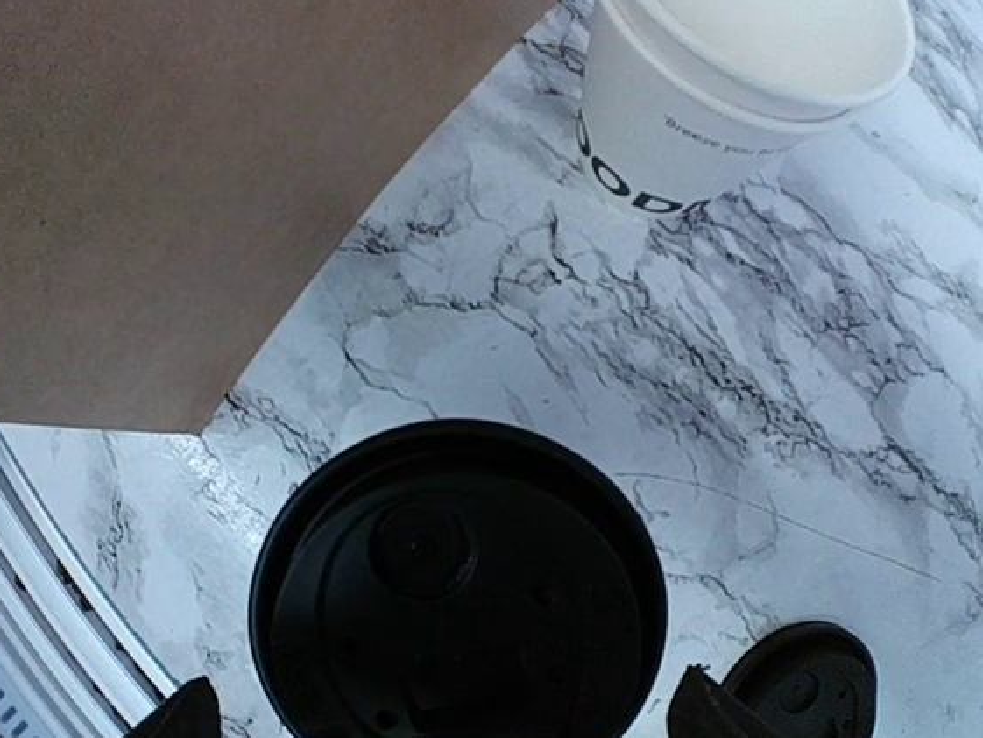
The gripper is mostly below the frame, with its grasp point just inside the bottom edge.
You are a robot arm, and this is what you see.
In the gripper's forward direction, the gap from the tips to the black lid seen at (458, 612) measures 0.02 m.
